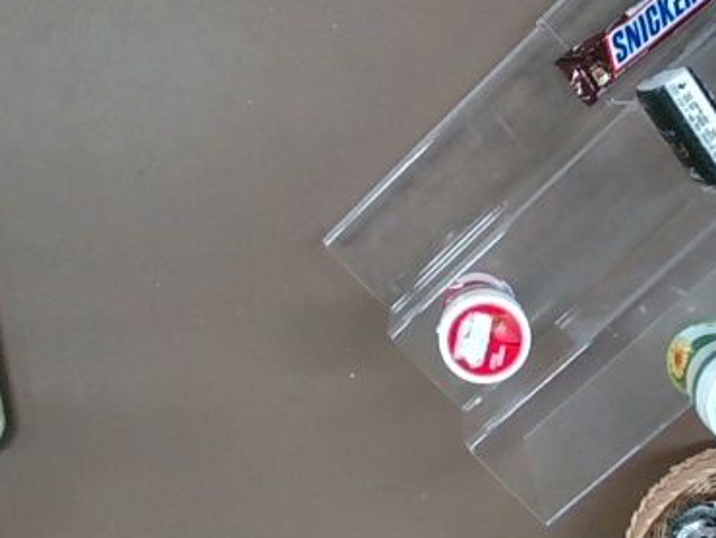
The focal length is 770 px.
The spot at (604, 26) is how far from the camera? 21.2 inches.
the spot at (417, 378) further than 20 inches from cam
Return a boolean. true
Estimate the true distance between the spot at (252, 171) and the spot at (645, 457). I'd say 15.7 inches.
